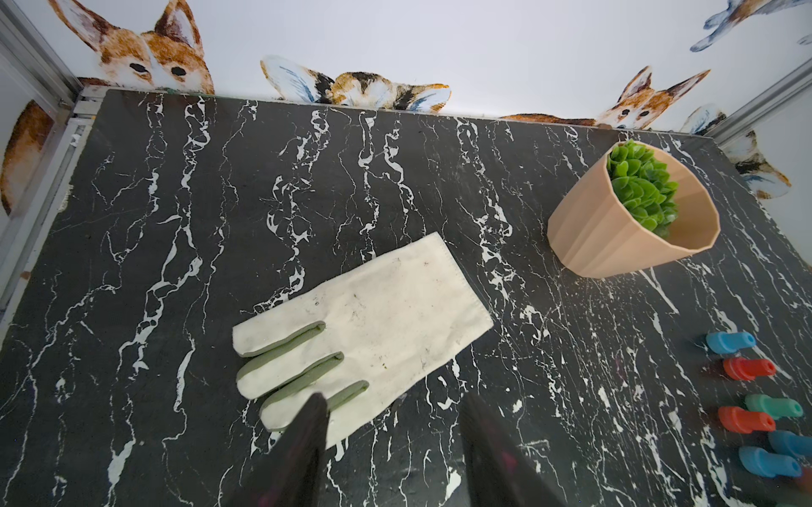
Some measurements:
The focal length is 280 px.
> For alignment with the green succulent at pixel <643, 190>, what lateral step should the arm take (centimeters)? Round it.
26 cm right.
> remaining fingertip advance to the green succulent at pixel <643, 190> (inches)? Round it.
~9 in.
